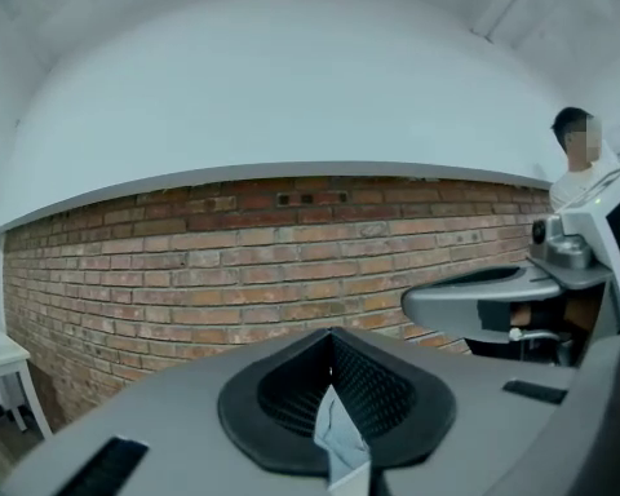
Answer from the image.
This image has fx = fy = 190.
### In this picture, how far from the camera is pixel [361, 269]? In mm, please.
roughly 594 mm

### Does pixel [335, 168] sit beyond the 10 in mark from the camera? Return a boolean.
true

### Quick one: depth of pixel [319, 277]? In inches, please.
roughly 23.1 in

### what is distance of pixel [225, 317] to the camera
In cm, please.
roughly 56.5 cm

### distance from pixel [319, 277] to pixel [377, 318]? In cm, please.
roughly 22.8 cm

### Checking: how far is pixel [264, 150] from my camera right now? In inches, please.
roughly 18.8 in

